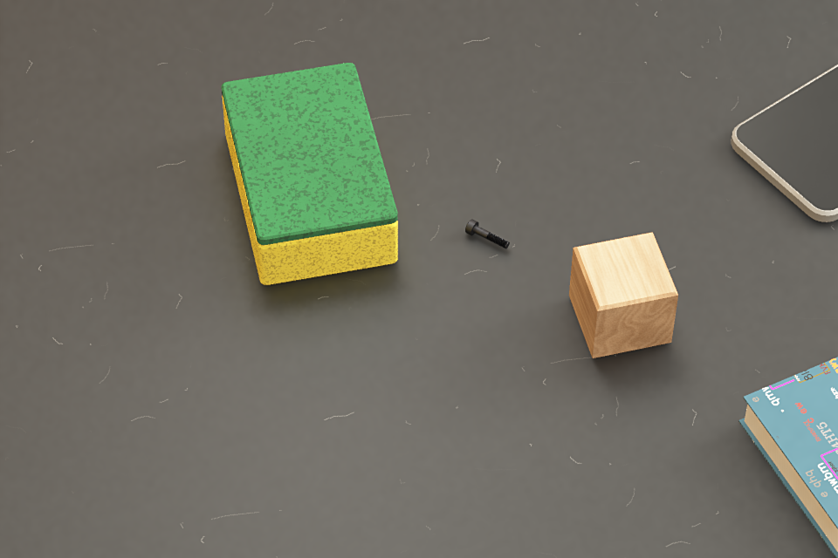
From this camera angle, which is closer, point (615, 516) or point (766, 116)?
point (615, 516)

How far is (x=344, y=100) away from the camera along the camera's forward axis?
47.01 inches

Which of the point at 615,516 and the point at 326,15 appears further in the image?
the point at 326,15

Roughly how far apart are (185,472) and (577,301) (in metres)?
0.206

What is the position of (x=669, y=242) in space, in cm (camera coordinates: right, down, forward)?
(12.5, -1.8, 118.6)

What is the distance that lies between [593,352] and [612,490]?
7.5cm

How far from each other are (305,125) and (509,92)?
0.411ft

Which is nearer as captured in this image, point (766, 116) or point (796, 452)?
point (796, 452)

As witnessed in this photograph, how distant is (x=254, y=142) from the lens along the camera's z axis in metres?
1.176

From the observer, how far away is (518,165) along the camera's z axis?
1218mm

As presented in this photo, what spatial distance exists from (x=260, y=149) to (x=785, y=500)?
0.307 m

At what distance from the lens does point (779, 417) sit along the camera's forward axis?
1.096m

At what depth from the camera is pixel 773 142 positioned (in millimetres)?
1218

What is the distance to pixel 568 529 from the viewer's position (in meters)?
1.080

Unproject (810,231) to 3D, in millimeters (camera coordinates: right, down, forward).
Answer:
(196, -24, 1192)

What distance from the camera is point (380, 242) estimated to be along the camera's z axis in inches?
45.66

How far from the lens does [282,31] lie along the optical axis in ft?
4.188

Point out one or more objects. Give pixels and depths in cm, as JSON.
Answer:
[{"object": "bolt", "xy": [484, 234], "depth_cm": 118.2}]
